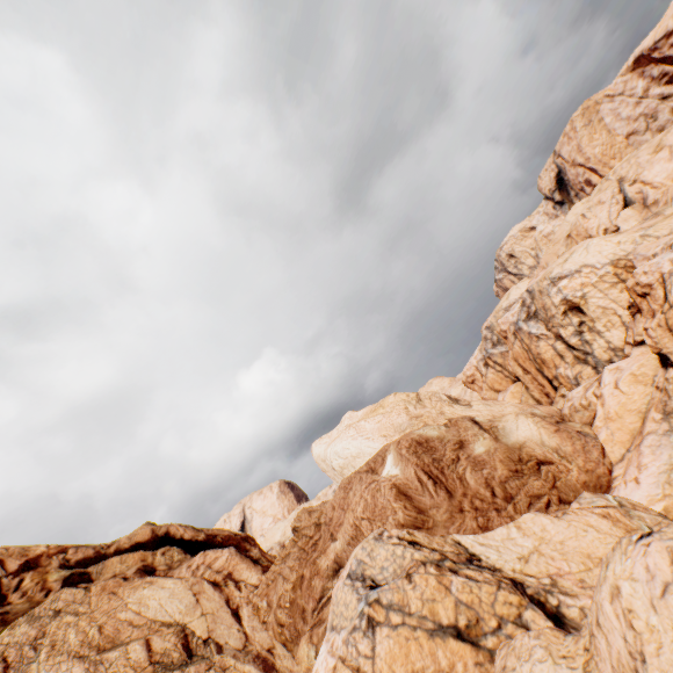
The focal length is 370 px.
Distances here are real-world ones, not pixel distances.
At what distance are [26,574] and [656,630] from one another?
33.7 metres

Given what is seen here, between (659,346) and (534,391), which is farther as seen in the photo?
(534,391)

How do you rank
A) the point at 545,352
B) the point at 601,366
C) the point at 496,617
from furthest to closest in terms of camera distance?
the point at 545,352 > the point at 601,366 > the point at 496,617

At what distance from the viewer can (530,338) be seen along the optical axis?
4436 centimetres

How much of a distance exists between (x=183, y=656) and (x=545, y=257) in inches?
2797

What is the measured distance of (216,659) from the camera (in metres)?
19.6

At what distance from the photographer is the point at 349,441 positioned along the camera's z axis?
36.3 metres

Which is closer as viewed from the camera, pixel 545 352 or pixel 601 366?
pixel 601 366

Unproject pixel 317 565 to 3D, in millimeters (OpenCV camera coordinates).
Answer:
(-1091, 13611, 22426)

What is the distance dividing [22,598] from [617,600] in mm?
32238

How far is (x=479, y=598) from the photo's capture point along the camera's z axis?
16236mm

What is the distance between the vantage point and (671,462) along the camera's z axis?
21.1 metres

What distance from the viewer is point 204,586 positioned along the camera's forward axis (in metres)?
24.5

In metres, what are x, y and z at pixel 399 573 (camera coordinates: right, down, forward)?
(3.06, 11.34, 17.95)

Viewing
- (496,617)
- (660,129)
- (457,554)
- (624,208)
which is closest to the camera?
(496,617)

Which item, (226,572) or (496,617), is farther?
(226,572)

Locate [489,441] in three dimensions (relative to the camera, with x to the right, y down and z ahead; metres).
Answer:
(10.48, 7.16, 25.27)

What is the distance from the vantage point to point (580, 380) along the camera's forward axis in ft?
128

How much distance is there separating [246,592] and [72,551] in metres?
13.6

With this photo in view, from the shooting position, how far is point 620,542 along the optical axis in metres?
11.1

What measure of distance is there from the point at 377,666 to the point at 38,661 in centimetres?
1639

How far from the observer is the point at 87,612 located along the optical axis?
21125 millimetres

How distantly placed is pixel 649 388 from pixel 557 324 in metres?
16.0
